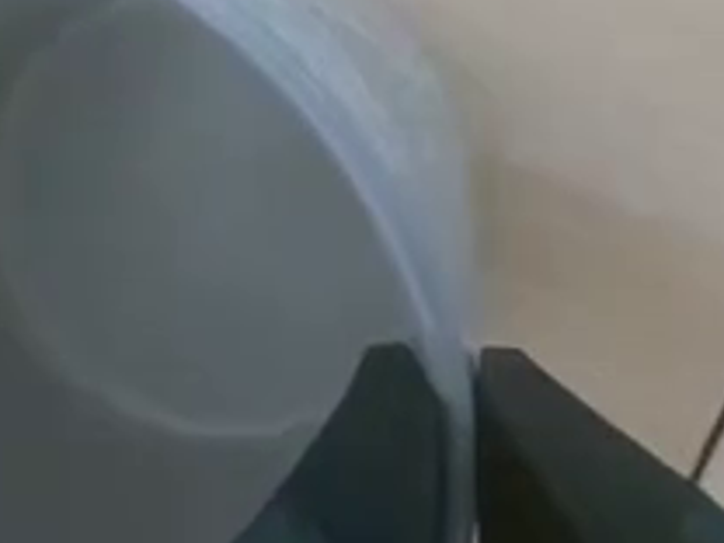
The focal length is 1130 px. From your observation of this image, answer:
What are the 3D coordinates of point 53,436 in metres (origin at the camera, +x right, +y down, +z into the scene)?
(-0.046, 0.024, 0.169)

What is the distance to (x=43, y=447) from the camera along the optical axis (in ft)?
0.547

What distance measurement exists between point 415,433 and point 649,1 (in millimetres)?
119

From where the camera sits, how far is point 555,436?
0.279 feet

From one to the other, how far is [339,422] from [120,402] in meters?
0.098

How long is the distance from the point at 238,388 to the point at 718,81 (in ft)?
0.298

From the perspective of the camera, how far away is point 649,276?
19.0cm

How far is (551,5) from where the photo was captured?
185mm

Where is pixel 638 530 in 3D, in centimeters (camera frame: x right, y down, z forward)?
(1.7, 1.6, 7.1)

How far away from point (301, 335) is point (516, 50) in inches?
2.33

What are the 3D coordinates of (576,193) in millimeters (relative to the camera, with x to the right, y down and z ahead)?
(35, -13, 190)

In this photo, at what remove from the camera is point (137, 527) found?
16.3cm

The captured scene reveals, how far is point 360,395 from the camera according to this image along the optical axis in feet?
0.305

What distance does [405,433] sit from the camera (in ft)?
0.282

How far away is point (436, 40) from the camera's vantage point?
0.620 ft

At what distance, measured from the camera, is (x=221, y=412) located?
7.04 inches
